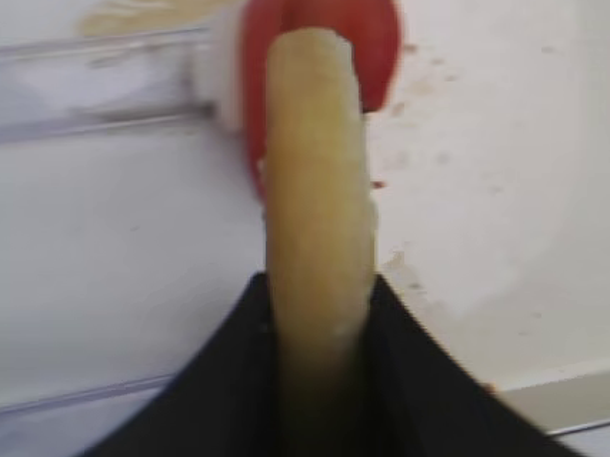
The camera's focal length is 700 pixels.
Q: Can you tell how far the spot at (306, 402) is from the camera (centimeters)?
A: 10.0 centimeters
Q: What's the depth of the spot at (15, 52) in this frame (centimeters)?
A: 25.3 centimeters
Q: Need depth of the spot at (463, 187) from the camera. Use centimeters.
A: 28.7 centimeters
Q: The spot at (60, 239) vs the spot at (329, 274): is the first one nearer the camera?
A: no
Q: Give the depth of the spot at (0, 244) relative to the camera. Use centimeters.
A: 26.9 centimeters
